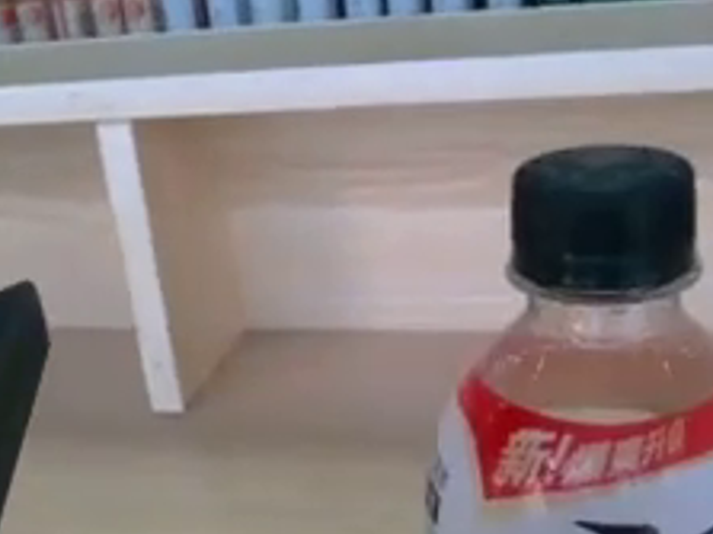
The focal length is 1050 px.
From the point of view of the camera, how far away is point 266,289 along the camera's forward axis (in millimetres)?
612

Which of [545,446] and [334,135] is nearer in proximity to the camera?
[545,446]

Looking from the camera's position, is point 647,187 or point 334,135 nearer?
point 647,187

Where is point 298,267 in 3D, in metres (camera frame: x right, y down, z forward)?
(-0.032, 0.002, 0.599)

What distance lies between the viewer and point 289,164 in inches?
22.64

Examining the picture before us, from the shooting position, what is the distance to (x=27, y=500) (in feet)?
1.583

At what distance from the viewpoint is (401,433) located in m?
0.496

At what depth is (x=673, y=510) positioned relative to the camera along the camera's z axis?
0.456ft

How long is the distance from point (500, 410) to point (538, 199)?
0.101 feet

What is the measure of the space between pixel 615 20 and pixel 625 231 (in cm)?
39.3

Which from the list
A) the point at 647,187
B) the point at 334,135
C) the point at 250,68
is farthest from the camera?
the point at 334,135

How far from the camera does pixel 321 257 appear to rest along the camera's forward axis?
59.1 centimetres

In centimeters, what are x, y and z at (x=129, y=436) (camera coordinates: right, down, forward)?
(-11.4, 8.6, 52.6)

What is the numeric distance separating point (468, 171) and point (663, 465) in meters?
0.415

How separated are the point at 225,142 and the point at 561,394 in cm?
46.0

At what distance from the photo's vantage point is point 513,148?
53.6cm

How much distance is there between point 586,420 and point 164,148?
0.417 metres

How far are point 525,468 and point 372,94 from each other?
13.05 inches

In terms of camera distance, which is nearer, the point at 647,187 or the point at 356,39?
the point at 647,187

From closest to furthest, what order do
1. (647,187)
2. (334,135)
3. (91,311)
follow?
(647,187) → (334,135) → (91,311)

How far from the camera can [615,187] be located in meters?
0.136

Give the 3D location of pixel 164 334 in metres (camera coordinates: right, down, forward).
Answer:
(-0.097, 0.035, 0.533)

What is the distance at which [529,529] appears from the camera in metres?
0.146
